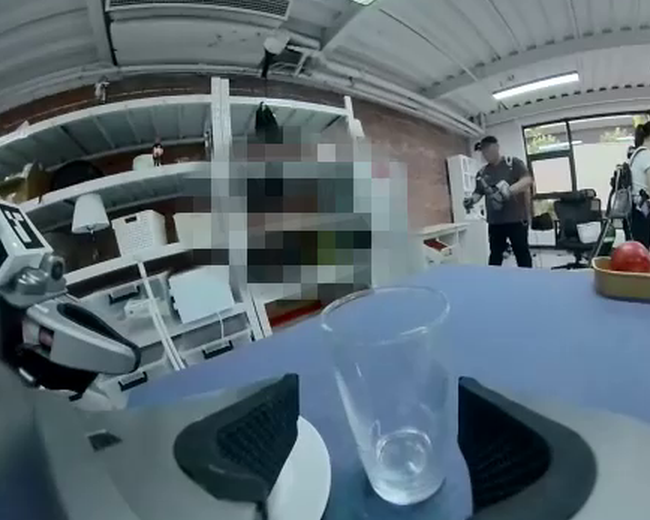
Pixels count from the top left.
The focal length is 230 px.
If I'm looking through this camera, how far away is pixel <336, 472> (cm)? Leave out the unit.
13.5
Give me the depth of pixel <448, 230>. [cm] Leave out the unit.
255.2
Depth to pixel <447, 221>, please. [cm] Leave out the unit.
351.8
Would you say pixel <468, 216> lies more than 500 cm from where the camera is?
nope
